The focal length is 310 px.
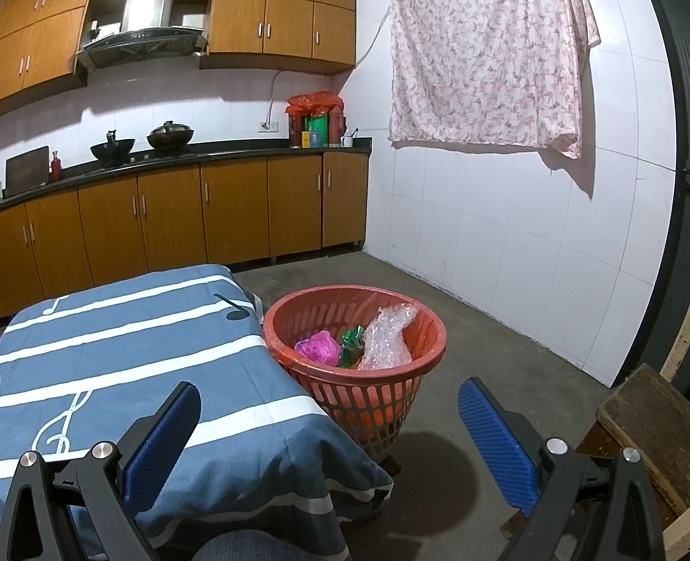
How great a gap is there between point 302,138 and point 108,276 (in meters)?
1.640

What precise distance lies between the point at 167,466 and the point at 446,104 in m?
1.788

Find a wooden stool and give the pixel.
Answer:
(659, 435)

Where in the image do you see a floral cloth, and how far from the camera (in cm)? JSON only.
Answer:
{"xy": [487, 57], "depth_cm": 109.8}

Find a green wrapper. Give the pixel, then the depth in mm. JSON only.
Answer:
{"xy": [352, 345], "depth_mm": 510}

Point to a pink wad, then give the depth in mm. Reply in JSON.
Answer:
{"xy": [317, 347], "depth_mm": 447}

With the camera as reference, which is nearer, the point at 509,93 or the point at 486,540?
the point at 486,540

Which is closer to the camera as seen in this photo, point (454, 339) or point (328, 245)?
point (454, 339)

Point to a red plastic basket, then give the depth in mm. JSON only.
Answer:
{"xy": [412, 314], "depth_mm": 520}

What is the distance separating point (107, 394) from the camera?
277 mm

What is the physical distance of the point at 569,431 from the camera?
769 millimetres

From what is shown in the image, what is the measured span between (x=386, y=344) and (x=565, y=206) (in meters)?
1.132

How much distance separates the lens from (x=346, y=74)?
82.72 inches

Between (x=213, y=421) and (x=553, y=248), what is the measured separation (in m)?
1.399

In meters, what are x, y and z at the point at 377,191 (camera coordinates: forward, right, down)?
(2.121, 0.230, -0.626)

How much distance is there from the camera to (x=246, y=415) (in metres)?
0.283

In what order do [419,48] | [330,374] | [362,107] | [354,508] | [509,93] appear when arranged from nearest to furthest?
1. [330,374]
2. [354,508]
3. [509,93]
4. [419,48]
5. [362,107]

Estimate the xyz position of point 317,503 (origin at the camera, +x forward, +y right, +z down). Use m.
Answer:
(0.271, -0.027, 0.239)

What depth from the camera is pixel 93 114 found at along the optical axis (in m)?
1.404

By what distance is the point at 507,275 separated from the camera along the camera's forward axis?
138.6 centimetres

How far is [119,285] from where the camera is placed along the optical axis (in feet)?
1.851

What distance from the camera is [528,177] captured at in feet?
3.840
